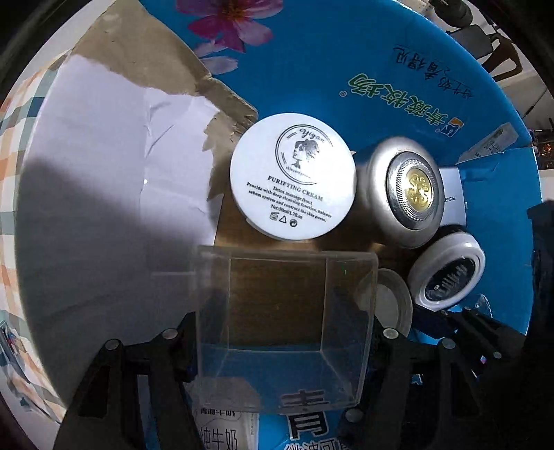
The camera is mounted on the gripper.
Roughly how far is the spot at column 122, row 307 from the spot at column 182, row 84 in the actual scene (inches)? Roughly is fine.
5 inches
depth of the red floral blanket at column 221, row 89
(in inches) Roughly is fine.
The camera can't see the red floral blanket from here.
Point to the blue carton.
column 398, row 114
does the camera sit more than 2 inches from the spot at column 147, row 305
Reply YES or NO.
YES
